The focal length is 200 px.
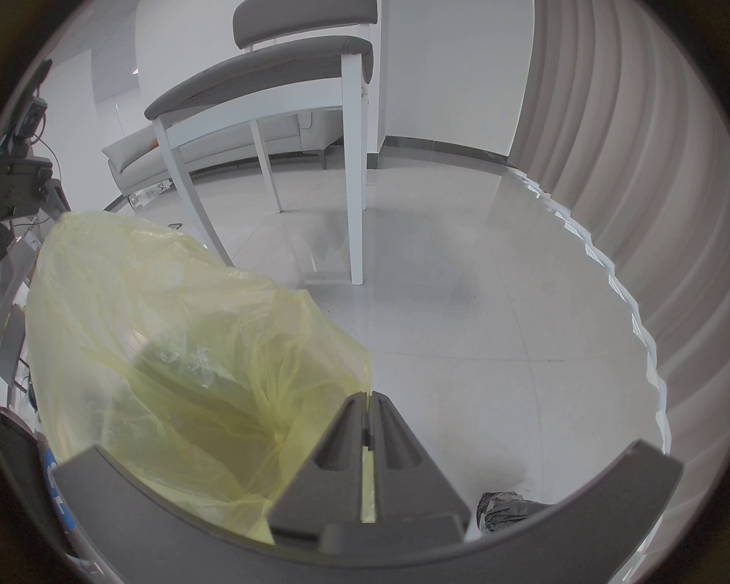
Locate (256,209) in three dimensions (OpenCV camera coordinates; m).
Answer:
(-0.465, -0.355, 0.743)

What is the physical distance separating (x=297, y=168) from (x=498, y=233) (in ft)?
3.876

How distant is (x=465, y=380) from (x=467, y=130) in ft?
6.170

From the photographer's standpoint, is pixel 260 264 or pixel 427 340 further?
pixel 260 264

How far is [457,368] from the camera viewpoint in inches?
13.25

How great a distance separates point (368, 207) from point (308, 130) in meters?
0.620

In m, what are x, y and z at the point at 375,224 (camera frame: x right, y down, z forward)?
(0.035, -0.227, 0.636)

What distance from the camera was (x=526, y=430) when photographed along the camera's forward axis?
0.248 m

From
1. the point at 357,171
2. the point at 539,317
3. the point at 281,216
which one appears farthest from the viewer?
the point at 281,216

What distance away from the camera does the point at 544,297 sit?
439 mm

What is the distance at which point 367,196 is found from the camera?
0.778 meters

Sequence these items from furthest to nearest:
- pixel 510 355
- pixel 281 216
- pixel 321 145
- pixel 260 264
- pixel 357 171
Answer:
1. pixel 321 145
2. pixel 281 216
3. pixel 260 264
4. pixel 510 355
5. pixel 357 171

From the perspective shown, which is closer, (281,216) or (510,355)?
(510,355)

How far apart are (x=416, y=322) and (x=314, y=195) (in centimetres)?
71.0

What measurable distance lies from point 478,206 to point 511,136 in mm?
1283

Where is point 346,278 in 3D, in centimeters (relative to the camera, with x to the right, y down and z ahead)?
(-4.6, -3.6, 48.3)

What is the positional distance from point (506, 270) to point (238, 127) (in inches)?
57.31

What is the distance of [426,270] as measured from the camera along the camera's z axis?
50.0cm

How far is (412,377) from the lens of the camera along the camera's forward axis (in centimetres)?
33.0

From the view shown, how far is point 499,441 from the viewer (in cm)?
24.5

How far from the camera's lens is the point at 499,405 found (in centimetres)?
28.4

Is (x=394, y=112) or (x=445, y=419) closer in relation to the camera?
(x=445, y=419)

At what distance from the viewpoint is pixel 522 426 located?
0.830 feet
